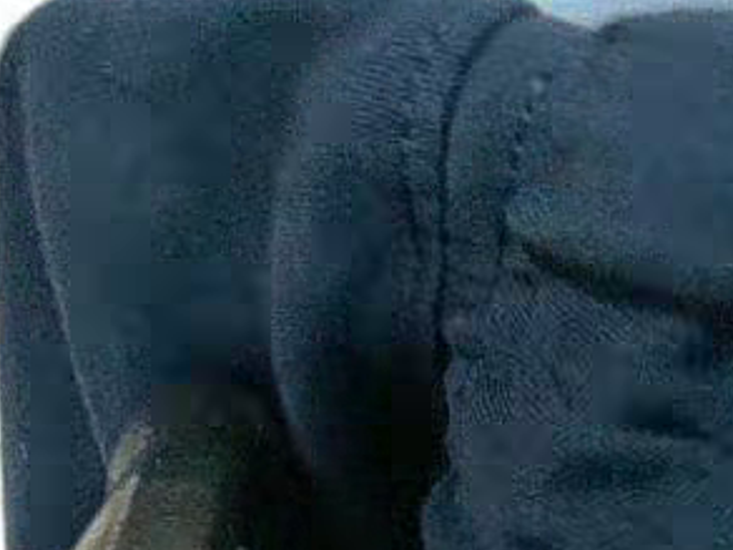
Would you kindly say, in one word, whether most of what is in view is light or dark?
Dark
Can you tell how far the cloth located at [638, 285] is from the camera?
6.2 cm
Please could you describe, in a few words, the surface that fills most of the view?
Folded navy blue fabric
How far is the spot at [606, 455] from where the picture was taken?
6.3 cm
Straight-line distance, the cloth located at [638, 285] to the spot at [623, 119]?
1.1 cm
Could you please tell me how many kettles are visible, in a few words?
None are visible
